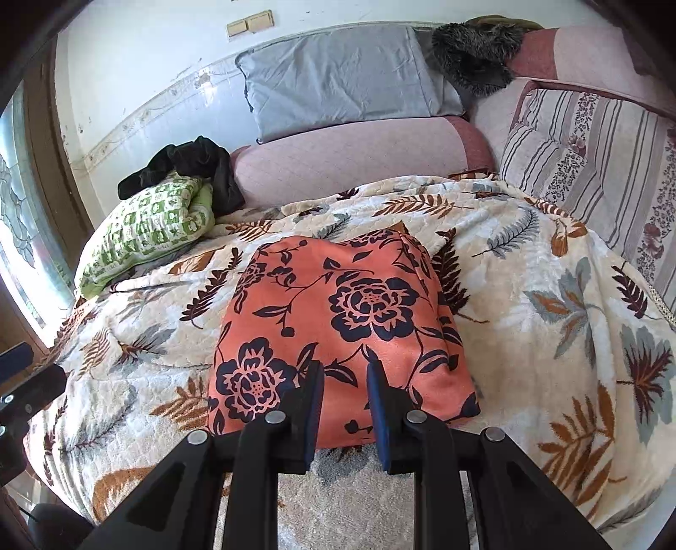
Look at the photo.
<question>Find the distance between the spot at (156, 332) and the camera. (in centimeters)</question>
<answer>roughly 35.5 centimeters</answer>
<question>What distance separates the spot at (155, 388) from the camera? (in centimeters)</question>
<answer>roughly 25.8 centimeters</answer>
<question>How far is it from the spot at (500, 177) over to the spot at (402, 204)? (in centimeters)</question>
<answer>roughly 31.7 centimeters</answer>
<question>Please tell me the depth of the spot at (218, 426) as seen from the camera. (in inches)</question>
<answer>roughly 7.2 inches</answer>
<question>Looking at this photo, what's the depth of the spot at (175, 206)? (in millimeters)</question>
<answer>roughly 506 millimeters</answer>
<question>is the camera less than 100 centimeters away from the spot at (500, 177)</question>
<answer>yes</answer>
